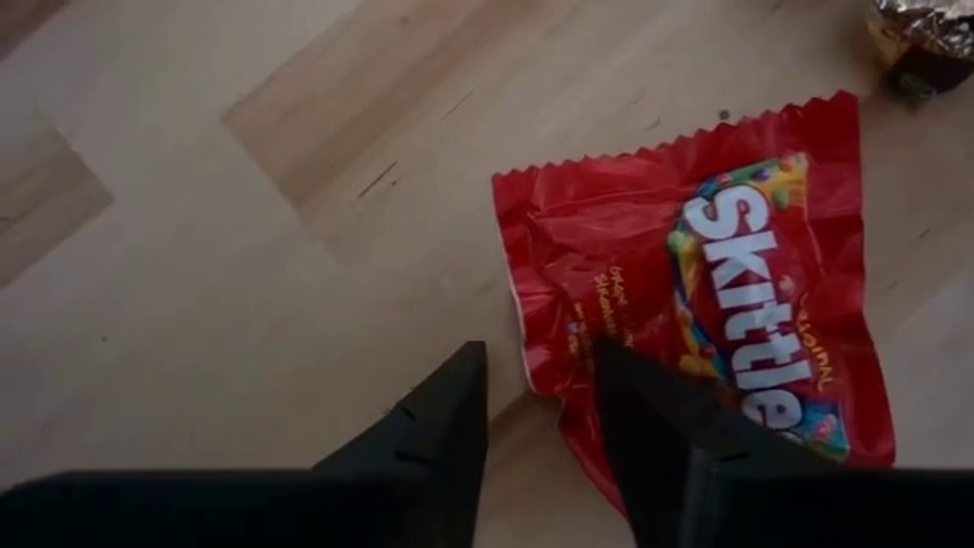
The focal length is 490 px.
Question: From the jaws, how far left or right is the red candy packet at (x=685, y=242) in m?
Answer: 0.030 metres right, roughly.

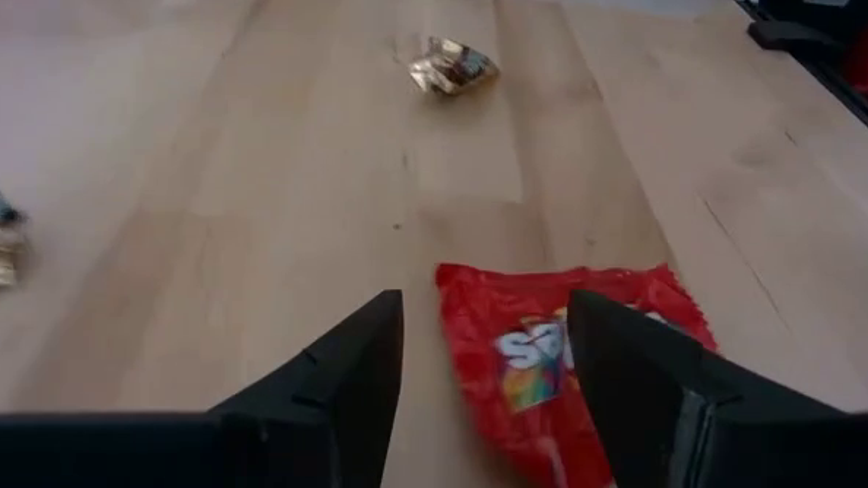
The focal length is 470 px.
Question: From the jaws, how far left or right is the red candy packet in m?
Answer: 0.008 metres right, roughly.

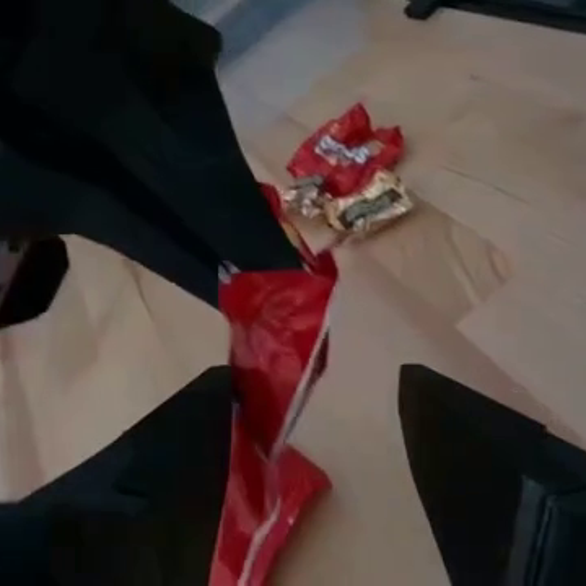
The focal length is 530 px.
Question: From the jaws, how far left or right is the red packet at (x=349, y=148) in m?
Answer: 0.049 metres right, roughly.

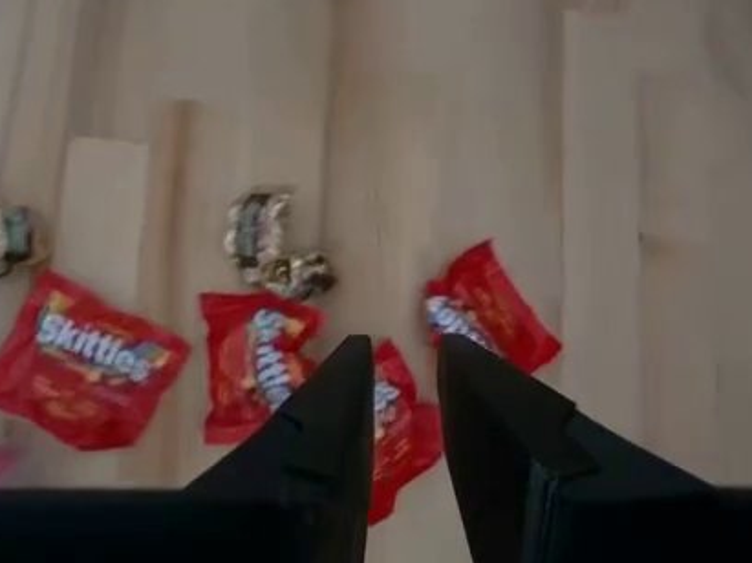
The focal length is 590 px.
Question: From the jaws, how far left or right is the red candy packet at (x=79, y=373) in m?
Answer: 0.138 metres left, roughly.

